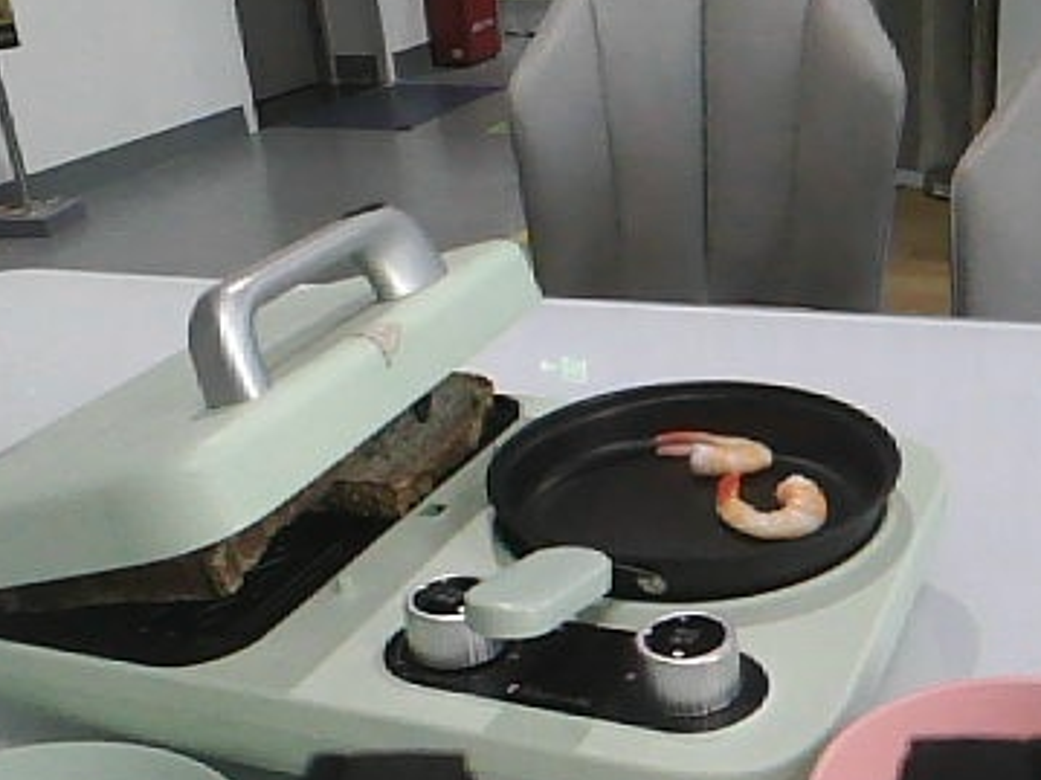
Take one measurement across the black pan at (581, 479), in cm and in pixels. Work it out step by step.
Actual size ≈ 15.6 cm
Edge pixels: (488, 491), (888, 491)
Size in the image = 888 − 488 = 400 px
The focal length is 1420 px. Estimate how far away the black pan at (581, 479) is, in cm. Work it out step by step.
Depth = focal length × actual size ÷ size in the image = 1420 × 15.6 ÷ 400 = 55.4 cm
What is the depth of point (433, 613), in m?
0.468
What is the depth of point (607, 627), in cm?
49.2
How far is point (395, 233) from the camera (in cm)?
56.9
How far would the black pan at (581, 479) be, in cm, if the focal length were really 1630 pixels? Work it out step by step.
Depth = focal length × actual size ÷ size in the image = 1630 × 15.6 ÷ 400 = 63.6 cm
